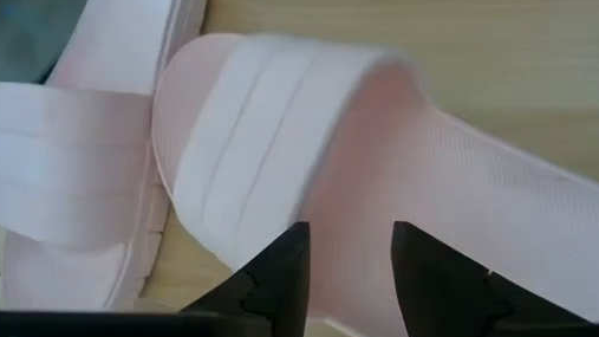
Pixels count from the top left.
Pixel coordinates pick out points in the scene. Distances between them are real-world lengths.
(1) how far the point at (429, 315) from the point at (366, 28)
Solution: The distance from the point at (429, 315) to the point at (366, 28) is 15.9 cm.
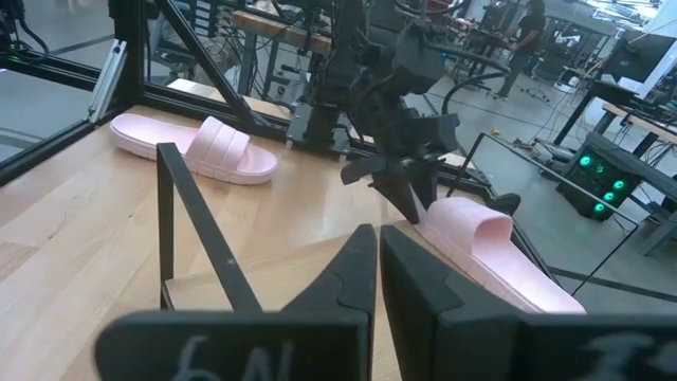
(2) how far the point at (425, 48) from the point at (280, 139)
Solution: The distance from the point at (425, 48) to the point at (280, 139) is 34.1 cm.
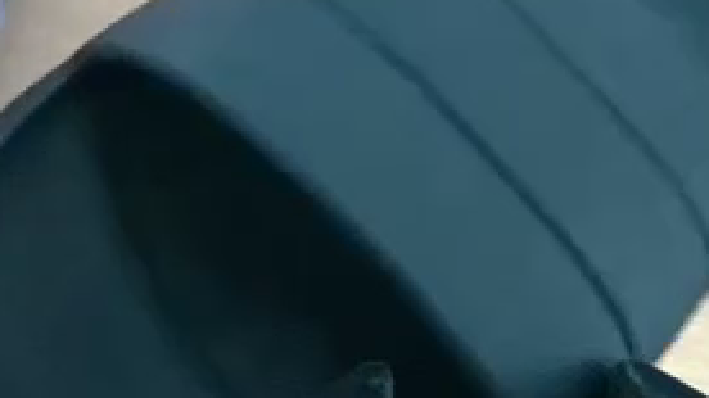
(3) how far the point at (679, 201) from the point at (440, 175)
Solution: The distance from the point at (679, 201) to the point at (440, 175) is 4.1 cm.
